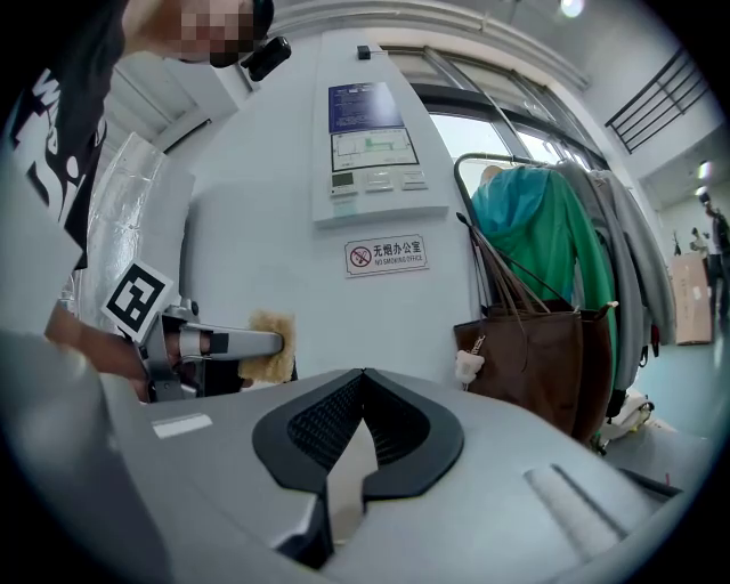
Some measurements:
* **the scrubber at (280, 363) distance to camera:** 0.168 m
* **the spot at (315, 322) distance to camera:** 0.495 m
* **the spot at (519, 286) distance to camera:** 0.302 m
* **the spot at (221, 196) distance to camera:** 0.560 m
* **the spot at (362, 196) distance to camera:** 0.489 m
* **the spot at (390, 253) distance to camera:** 0.513 m
